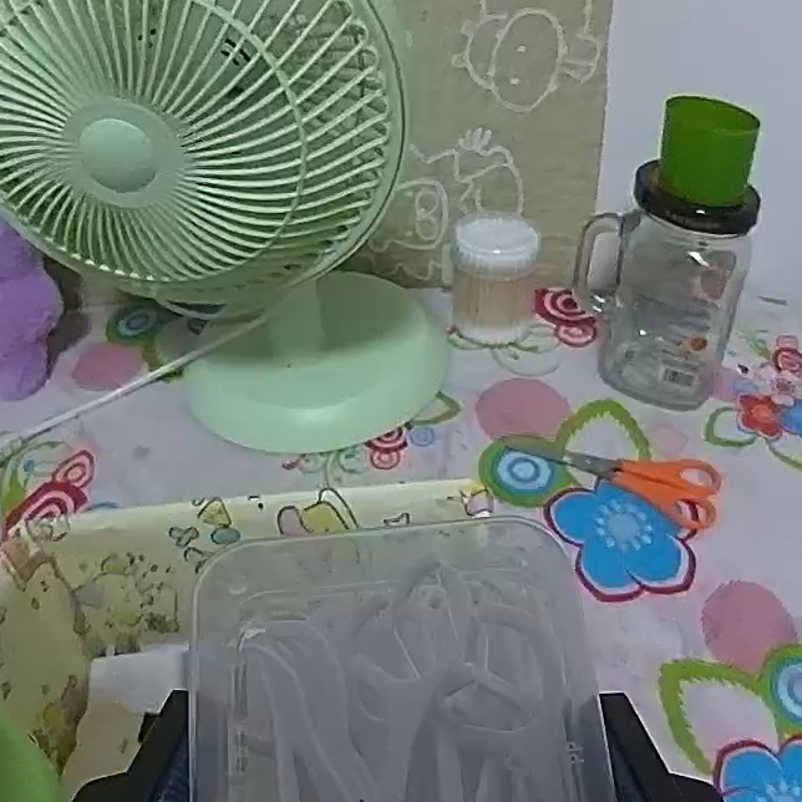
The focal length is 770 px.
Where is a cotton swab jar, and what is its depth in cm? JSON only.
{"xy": [496, 278], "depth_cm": 46.2}
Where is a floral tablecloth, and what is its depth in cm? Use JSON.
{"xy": [778, 659], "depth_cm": 34.3}
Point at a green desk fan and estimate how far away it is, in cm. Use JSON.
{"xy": [206, 160], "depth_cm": 26.6}
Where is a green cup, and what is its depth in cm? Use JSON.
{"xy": [709, 155], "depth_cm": 33.9}
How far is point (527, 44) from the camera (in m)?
0.420
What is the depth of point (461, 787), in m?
0.103
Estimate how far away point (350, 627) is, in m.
0.116
